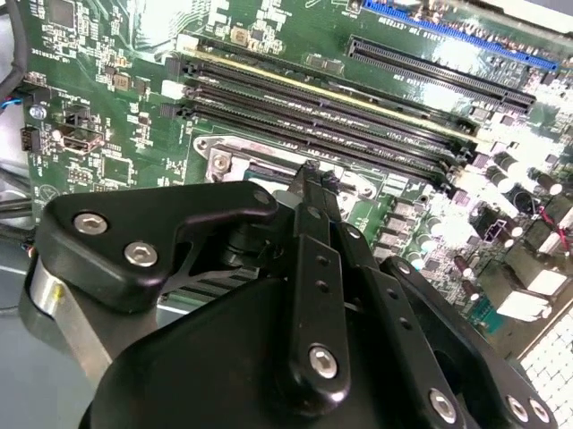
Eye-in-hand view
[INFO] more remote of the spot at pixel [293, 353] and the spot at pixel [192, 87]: the spot at pixel [192, 87]
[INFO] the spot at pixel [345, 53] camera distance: 0.164 metres
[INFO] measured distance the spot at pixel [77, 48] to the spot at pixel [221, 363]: 0.175 metres
